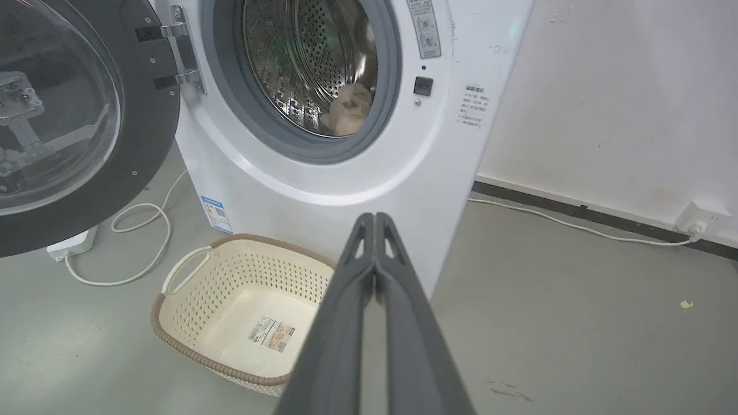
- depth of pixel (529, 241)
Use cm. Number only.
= 82.6
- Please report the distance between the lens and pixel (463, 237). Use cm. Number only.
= 82.9
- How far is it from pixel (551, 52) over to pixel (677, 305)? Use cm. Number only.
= 71.5
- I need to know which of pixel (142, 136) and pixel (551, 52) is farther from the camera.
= pixel (551, 52)
